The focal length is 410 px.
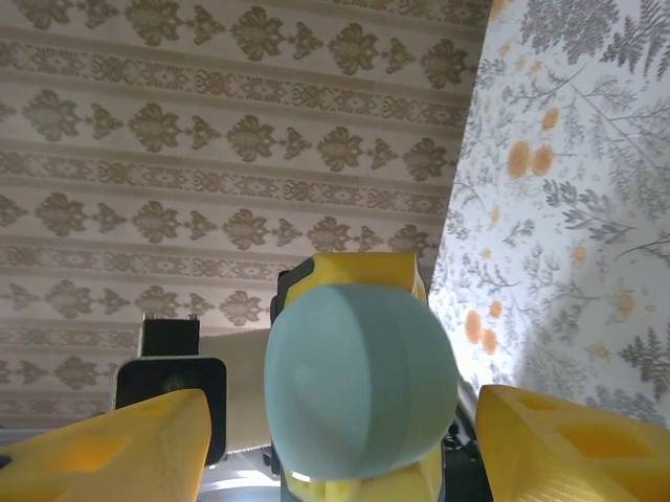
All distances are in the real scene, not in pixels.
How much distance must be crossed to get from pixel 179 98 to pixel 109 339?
416mm

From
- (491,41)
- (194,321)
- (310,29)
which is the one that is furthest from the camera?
(310,29)

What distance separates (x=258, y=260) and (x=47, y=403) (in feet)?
1.507

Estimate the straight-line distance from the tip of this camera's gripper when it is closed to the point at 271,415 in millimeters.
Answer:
17

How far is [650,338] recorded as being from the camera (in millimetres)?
268

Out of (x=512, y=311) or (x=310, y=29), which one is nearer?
(x=512, y=311)

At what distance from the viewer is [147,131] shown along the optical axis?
1.918 ft

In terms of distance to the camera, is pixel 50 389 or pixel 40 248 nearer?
pixel 40 248

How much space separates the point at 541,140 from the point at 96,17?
567mm

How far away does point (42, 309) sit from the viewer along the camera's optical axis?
0.655 meters

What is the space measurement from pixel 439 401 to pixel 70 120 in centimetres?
66.3

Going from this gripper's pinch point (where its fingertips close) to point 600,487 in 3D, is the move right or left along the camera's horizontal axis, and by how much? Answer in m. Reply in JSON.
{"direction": "right", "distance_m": 0.034}

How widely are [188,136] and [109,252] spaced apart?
22.5cm

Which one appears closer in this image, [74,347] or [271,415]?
[271,415]

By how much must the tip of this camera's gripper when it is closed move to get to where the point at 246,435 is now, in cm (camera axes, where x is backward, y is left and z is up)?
(-7.7, 3.9, -4.2)

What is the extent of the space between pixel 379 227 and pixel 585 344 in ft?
1.303

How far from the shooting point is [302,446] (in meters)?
0.087

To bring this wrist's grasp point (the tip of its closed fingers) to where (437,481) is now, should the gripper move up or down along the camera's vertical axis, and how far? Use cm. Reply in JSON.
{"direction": "down", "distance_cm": 2.5}

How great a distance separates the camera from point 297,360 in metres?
0.089

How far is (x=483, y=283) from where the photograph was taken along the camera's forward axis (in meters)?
0.482

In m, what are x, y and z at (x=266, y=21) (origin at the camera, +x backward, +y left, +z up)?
(-0.556, 0.098, 0.315)

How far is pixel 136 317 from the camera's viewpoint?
26.79 inches

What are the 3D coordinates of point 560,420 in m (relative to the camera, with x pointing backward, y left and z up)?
(-0.072, -0.039, -0.030)

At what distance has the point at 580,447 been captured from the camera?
72 millimetres

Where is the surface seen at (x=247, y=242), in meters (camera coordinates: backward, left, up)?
(-0.660, 0.146, 0.014)

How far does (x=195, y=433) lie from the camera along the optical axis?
85mm

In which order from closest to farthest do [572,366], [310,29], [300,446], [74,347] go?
[300,446], [572,366], [310,29], [74,347]
